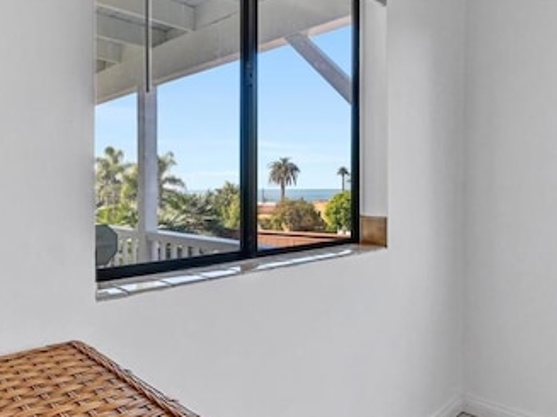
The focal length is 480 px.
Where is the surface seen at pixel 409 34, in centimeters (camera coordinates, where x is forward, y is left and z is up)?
(209, -53, 73)

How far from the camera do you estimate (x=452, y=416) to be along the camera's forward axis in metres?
2.49

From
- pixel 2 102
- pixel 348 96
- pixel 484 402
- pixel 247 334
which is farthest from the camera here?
pixel 484 402

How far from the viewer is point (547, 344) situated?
2360 millimetres

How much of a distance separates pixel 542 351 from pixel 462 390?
1.45ft

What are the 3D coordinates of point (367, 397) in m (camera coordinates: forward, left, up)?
(1.86, -0.32, -0.71)

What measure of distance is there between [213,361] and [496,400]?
72.3 inches

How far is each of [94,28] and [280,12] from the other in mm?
1023

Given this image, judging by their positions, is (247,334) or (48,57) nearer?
(48,57)

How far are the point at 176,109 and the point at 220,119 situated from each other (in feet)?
0.52

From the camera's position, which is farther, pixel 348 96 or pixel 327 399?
pixel 348 96

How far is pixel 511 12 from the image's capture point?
2397 millimetres

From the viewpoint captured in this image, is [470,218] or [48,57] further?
[470,218]

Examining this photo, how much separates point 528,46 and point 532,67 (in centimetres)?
10

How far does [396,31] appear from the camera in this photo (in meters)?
2.01

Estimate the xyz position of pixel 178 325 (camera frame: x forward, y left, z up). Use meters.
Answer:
(1.16, 0.25, -0.29)

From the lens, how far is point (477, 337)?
255cm

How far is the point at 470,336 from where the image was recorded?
8.42ft

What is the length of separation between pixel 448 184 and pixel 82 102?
1.90 metres

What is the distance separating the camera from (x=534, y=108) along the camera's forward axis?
235 cm

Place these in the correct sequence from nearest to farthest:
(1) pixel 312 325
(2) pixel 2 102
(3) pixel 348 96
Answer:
(2) pixel 2 102 → (1) pixel 312 325 → (3) pixel 348 96

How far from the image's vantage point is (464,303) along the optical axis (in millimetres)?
2578

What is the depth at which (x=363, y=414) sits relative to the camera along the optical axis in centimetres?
184
